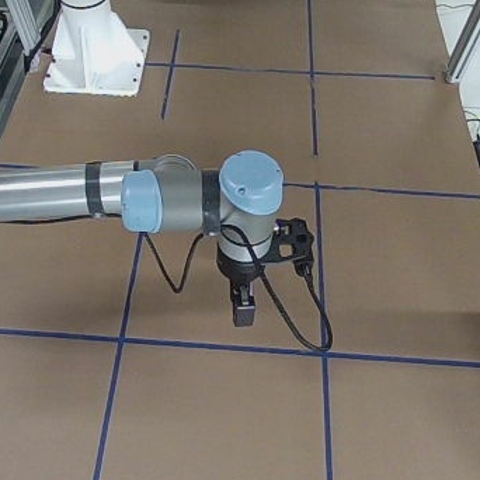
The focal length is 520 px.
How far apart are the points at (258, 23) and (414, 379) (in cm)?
109.8
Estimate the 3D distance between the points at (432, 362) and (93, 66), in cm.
107.9
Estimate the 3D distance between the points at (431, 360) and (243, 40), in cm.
101.7
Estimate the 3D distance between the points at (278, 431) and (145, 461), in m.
0.240
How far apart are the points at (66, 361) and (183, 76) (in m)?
0.820
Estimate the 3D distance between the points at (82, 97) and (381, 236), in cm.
85.2
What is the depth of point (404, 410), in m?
0.949
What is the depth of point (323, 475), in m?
0.889
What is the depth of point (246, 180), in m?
0.596
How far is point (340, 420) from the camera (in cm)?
93.6
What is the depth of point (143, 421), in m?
0.938
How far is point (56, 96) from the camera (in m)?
1.405
